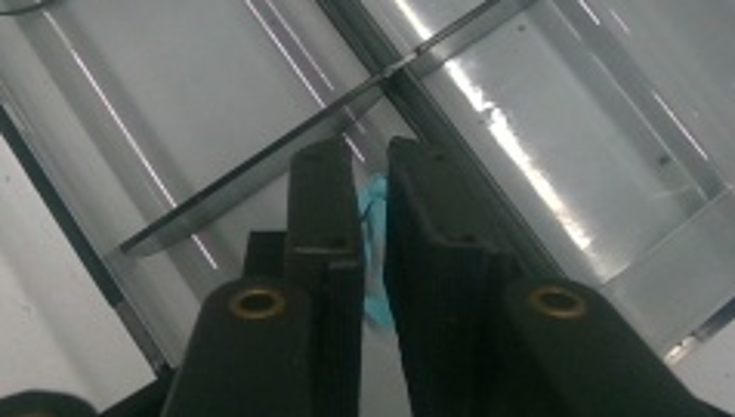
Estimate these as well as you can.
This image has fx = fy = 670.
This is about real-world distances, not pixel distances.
Q1. distance from the point at (464, 381) to the point at (372, 369)?
A1. 5.9 cm

Q2. Which is further off, the point at (730, 155) or the point at (464, 381)?
A2. the point at (730, 155)

Q3. Tell me which of the point at (134, 378) and the point at (511, 406) sits nearer to the lens.
A3. the point at (511, 406)

Q4. Depth to the point at (372, 369), please.
A4. 13.4 cm

